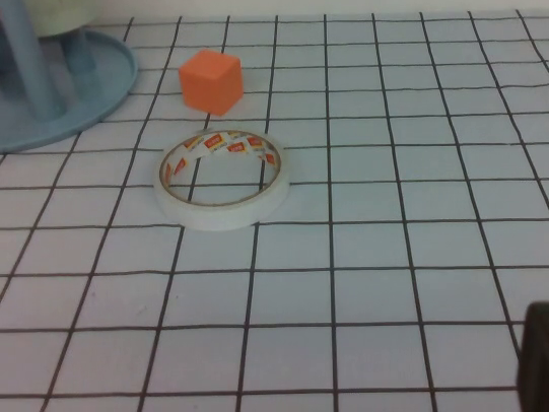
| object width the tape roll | 9.1 cm |
